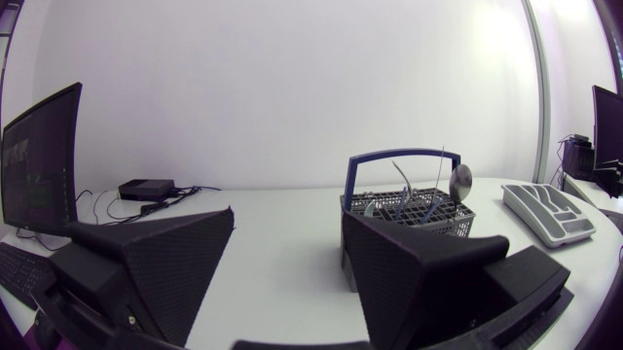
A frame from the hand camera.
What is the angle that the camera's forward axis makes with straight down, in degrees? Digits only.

74

